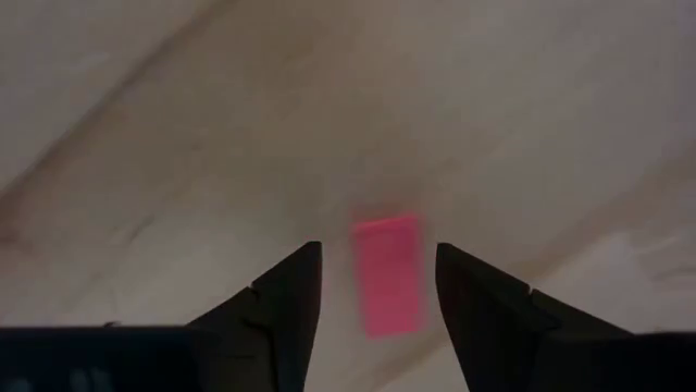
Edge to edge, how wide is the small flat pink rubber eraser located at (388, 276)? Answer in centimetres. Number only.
2.4
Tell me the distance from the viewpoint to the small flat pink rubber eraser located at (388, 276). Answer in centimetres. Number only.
12.8
